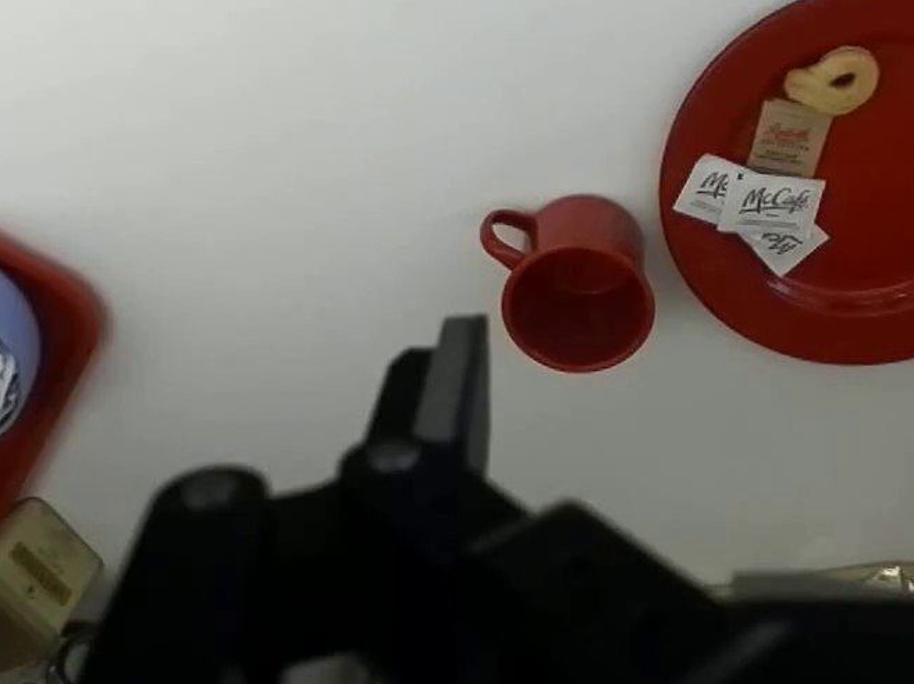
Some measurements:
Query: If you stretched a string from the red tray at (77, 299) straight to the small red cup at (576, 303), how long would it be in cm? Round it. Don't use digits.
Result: Thirty-five centimetres
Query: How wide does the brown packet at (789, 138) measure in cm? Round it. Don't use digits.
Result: Four centimetres
